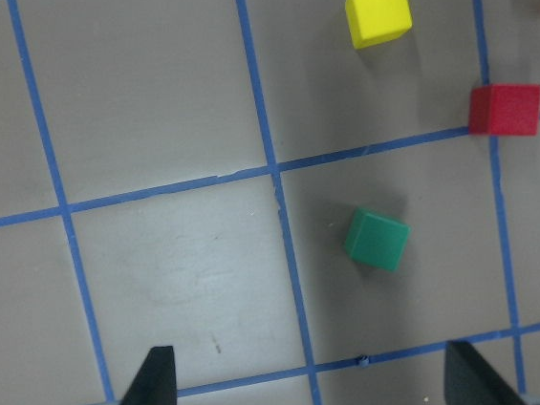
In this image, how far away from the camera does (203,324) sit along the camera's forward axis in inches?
20.29

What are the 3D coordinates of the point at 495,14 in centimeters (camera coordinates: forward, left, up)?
(46.2, -23.8, 19.8)

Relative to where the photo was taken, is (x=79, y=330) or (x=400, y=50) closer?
(x=400, y=50)

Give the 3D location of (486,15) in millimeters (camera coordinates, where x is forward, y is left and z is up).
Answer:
(462, -228, 197)

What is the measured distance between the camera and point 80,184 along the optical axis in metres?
0.493

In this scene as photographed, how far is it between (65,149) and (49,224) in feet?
0.288

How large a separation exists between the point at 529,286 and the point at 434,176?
0.170 metres

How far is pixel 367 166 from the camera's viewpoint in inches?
19.14

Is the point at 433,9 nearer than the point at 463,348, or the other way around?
the point at 463,348

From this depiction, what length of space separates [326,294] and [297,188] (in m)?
0.127

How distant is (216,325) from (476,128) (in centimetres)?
35.8

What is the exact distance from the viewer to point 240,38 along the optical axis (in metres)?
0.468

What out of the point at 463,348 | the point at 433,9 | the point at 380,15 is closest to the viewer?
the point at 463,348

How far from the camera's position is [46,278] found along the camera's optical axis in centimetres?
50.9

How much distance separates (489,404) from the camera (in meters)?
0.114

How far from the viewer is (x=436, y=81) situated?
472mm

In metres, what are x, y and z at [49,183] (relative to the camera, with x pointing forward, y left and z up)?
(0.493, 0.245, 0.021)

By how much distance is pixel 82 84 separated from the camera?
18.78 inches

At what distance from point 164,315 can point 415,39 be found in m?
0.412

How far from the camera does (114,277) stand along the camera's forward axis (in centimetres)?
50.9

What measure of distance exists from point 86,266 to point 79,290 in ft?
0.101

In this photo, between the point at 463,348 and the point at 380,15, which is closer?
the point at 463,348

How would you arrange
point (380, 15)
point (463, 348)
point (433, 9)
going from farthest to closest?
point (433, 9) → point (380, 15) → point (463, 348)
